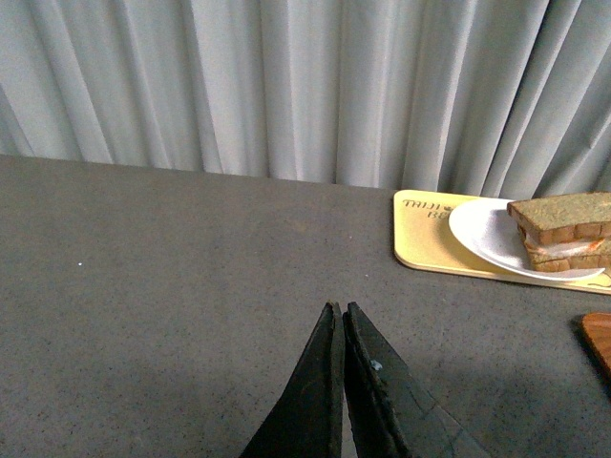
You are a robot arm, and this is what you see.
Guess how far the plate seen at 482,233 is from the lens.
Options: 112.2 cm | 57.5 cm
57.5 cm
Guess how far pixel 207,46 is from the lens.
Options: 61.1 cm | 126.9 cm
61.1 cm
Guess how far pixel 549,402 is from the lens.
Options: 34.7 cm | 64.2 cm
34.7 cm
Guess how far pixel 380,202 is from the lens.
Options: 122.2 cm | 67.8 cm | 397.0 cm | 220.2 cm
67.8 cm
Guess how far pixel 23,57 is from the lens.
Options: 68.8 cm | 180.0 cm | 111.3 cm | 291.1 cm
68.8 cm
